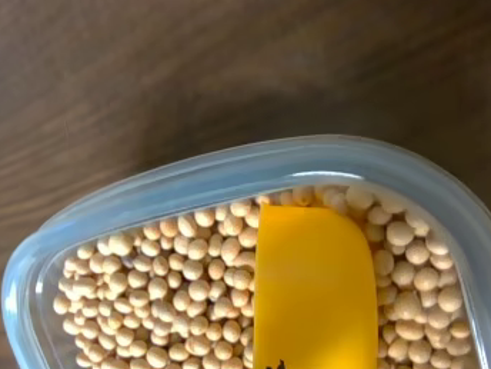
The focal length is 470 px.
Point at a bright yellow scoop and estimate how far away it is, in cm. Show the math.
Pixel: (314, 322)
Edge pixels: (256, 317), (376, 317)
Apparent span = 376 − 256 = 120 px
Real span ≈ 3.1 cm
Depth = focal length × real span / apparent span = 470 × 3.1 / 120 = 12.1 cm
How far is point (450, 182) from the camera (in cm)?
10.1
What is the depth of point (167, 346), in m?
0.163
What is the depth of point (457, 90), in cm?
15.0
